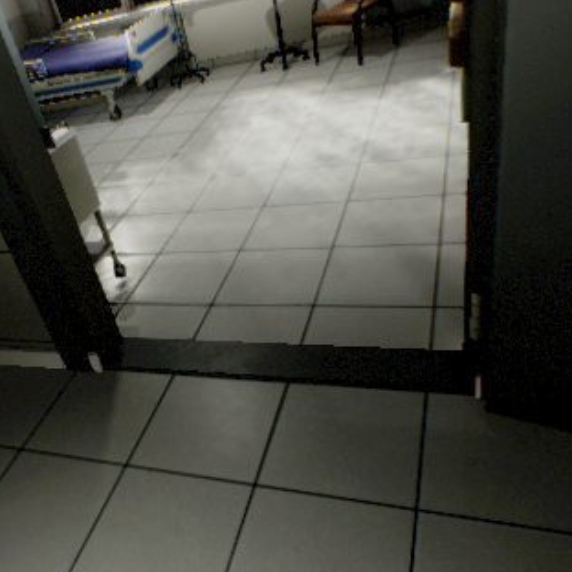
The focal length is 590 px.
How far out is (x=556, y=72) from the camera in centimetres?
142

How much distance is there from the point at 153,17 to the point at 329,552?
5475mm

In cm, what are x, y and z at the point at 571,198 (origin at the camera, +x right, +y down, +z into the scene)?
(65, -20, 156)

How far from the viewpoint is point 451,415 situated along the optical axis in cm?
210

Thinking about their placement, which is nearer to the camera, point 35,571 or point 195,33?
point 35,571

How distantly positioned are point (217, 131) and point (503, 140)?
12.3 ft

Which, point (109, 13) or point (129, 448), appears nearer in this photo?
point (129, 448)

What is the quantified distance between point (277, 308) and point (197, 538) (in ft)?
3.96

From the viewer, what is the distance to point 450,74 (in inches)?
197

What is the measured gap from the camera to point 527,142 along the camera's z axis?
1.53 m

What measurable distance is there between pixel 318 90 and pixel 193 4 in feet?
7.16

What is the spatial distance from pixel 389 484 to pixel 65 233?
152cm

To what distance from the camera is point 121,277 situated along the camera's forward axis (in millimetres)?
3200

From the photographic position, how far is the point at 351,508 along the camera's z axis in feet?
6.02

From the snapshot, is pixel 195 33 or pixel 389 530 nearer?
pixel 389 530

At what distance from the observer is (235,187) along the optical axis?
397 centimetres

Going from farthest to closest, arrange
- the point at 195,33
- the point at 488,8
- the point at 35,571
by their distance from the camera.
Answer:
the point at 195,33, the point at 35,571, the point at 488,8

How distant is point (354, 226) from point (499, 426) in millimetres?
1489

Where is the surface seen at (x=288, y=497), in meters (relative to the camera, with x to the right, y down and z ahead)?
(0.00, 0.69, 1.89)

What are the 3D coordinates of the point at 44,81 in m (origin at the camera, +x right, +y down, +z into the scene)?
(-2.44, -2.06, 5.68)

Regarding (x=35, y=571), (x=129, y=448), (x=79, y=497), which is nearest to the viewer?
(x=35, y=571)

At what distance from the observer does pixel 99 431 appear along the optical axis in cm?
224

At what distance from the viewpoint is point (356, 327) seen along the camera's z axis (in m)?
2.57
